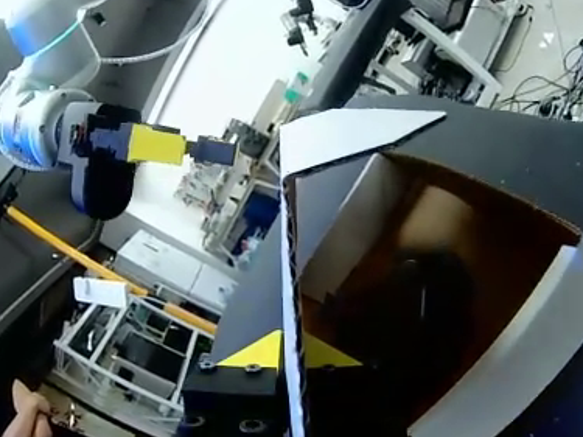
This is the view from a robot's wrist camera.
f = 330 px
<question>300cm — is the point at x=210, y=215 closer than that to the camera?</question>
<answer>no</answer>
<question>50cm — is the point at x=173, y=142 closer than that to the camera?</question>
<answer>yes</answer>
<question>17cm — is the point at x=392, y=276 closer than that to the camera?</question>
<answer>no</answer>
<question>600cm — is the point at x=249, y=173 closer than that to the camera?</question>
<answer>yes</answer>
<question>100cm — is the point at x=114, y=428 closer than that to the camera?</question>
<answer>no</answer>
